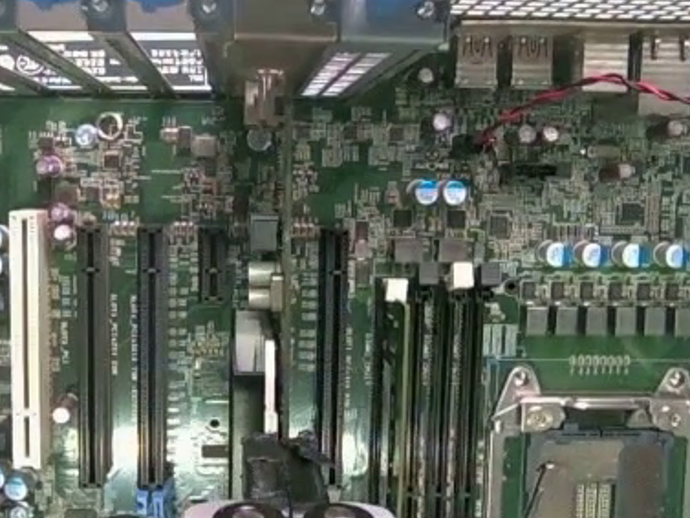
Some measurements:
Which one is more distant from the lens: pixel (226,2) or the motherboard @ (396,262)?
the motherboard @ (396,262)
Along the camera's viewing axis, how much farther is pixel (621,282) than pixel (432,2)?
5.1 inches
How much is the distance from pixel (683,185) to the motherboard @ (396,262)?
4.1 inches
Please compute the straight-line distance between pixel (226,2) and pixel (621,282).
7.3 inches
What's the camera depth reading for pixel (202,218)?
9.5 inches
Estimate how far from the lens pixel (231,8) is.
5.2 inches
